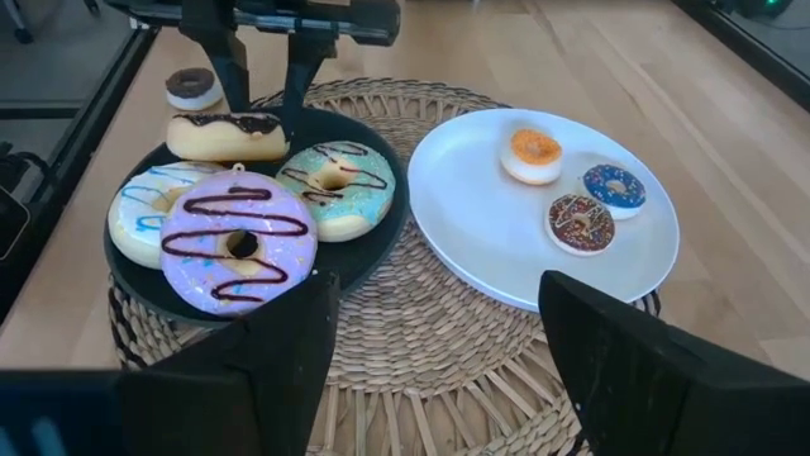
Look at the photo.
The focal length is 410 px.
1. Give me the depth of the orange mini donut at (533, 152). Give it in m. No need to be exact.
Roughly 0.33 m from the viewpoint.
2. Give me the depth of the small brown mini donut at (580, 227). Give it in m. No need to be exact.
Roughly 0.29 m from the viewpoint.
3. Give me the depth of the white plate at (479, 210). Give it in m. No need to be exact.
Roughly 0.31 m from the viewpoint.
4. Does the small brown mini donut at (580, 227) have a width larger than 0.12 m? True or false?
false
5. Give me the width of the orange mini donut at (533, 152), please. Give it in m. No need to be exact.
Something like 0.05 m.
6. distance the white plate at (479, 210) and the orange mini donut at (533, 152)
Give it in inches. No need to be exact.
I get 3 in.
